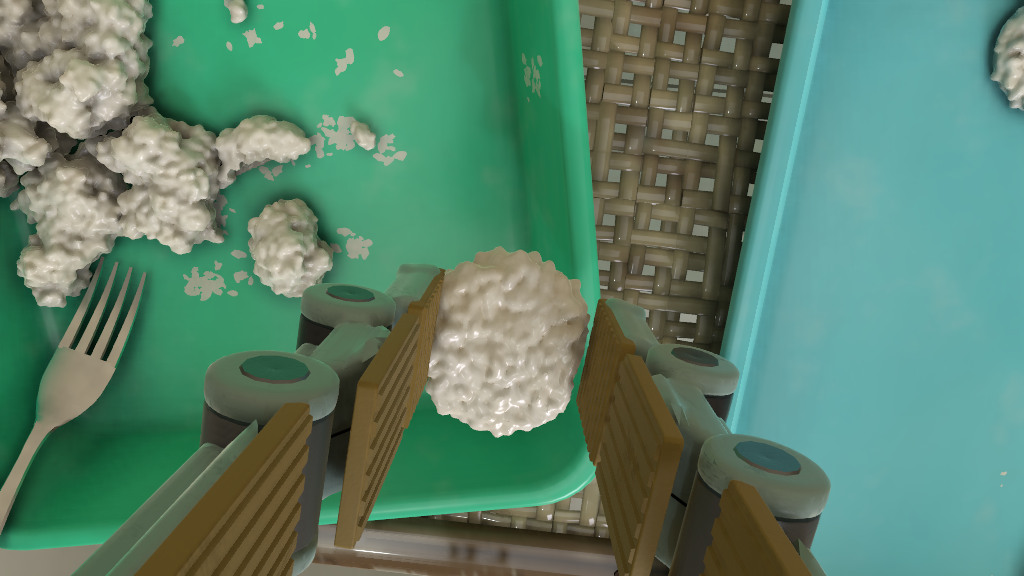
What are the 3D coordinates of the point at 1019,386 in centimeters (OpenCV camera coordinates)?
(22.5, 4.4, 34.1)

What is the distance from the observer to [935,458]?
350 mm

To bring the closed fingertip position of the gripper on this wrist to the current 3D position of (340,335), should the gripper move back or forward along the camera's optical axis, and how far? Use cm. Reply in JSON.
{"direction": "back", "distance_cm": 4.5}

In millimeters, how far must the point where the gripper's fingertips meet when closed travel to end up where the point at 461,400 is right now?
28

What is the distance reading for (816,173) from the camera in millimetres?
319

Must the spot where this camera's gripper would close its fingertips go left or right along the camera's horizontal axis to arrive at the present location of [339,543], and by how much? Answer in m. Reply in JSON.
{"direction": "left", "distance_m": 0.030}

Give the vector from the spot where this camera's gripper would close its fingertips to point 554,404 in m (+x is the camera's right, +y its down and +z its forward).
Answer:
(0.012, 0.013, 0.019)

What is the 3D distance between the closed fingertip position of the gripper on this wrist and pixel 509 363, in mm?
15

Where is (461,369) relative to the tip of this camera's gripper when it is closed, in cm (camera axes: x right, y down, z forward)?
(-1.4, 0.3, 1.5)

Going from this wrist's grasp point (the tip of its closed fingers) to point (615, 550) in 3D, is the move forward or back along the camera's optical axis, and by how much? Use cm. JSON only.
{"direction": "back", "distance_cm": 5.2}

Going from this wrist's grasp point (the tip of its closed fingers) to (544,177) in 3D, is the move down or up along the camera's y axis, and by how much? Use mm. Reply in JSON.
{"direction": "up", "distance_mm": 60}

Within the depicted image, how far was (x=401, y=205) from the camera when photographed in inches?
12.50

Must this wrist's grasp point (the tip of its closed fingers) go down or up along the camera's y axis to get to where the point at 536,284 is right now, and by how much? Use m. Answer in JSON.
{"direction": "up", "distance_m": 0.021}

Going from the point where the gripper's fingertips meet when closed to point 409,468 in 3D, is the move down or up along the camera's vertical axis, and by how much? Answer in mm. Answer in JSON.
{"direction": "down", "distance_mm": 52}

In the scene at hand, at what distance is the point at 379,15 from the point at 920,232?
0.24 m

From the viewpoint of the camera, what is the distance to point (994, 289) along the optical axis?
33.1cm

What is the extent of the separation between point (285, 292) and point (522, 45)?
0.436 feet

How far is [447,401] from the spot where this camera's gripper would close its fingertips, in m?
0.03

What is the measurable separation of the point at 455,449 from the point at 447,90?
14.4cm

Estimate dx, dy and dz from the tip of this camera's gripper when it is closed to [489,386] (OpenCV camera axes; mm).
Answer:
(-6, 8, 18)
